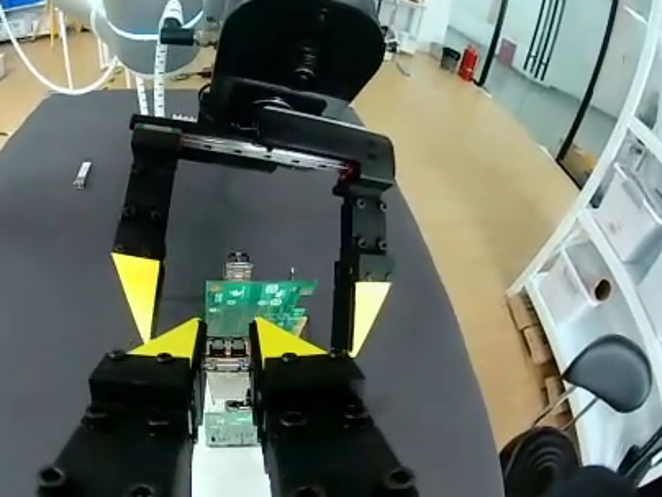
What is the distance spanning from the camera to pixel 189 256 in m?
0.364

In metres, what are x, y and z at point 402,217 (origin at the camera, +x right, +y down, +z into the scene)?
(0.105, -0.042, 0.497)

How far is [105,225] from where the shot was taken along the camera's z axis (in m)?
0.353

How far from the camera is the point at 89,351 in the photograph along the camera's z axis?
25.8 cm

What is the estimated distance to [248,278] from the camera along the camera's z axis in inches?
7.53

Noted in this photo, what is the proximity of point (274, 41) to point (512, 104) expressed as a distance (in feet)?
14.600

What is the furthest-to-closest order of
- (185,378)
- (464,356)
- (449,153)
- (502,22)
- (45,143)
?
(502,22)
(449,153)
(45,143)
(464,356)
(185,378)

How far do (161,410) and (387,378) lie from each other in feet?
0.968

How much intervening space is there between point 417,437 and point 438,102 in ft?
10.392

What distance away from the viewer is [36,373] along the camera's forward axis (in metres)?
0.222

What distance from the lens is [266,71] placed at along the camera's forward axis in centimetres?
12.9

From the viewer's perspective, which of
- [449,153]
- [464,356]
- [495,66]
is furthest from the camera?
[495,66]

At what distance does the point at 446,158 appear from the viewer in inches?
87.62

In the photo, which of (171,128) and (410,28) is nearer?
(171,128)

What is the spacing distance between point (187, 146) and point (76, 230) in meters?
0.302

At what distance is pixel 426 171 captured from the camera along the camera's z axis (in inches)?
80.56

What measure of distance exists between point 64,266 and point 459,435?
462mm

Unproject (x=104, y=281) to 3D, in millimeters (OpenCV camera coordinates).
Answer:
(-235, 43, 309)

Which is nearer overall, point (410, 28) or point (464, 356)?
point (464, 356)

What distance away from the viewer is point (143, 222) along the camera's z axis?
0.416 ft

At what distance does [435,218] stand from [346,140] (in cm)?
168.3

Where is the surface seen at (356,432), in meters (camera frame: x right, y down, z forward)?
(0.008, 0.042, 0.072)

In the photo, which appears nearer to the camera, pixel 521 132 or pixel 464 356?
pixel 464 356
